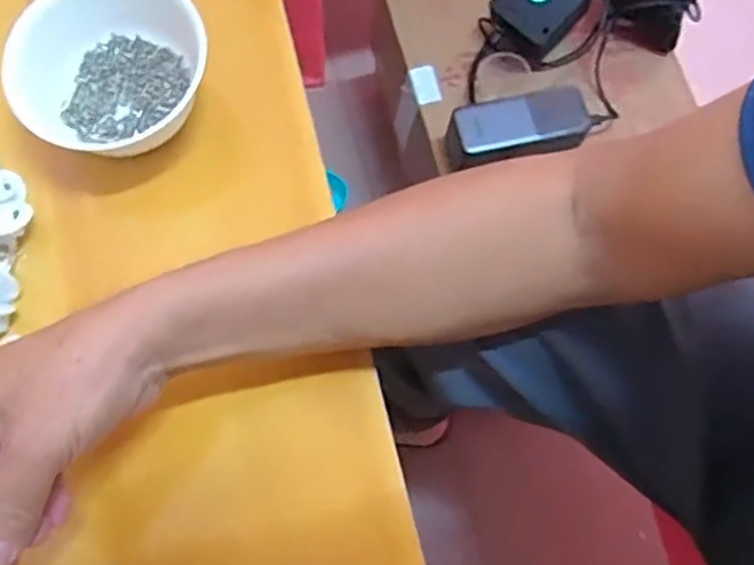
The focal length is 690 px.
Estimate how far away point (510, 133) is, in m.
0.67
